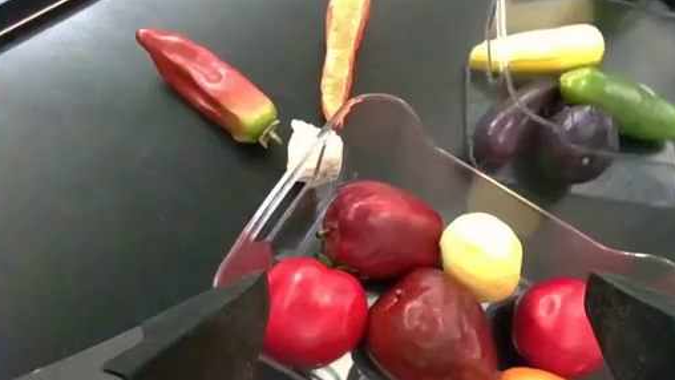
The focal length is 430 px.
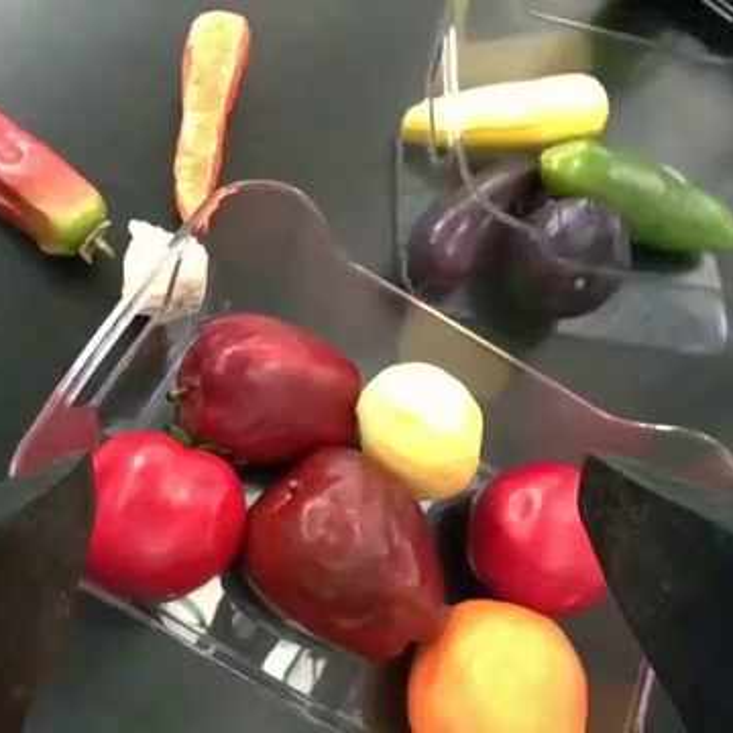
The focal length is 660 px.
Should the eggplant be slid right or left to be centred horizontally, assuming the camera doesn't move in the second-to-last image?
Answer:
Left
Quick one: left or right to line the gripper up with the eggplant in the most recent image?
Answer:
Right
